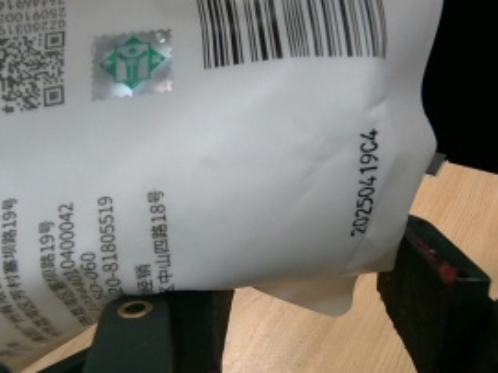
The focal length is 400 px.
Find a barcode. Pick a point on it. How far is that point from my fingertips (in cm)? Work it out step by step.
Where the fingertips would meet: at (302, 247), depth ≈ 11.4 cm
Barcode: at (256, 32), depth ≈ 6.5 cm
Forward = object depth - fingertip depth = 6.5 - 11.4 = -4.9 cm
Right of the fingertips ≈ -1.2 cm
Down from the fingertips ≈ -3.8 cm
Straight-line distance = √(forward² + right² + down²) = √((-4.9)² + (-1.2)² + (-3.8)²) = 6.3 cm
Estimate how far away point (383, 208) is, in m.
0.072
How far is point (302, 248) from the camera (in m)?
0.069
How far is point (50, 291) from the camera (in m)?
0.063
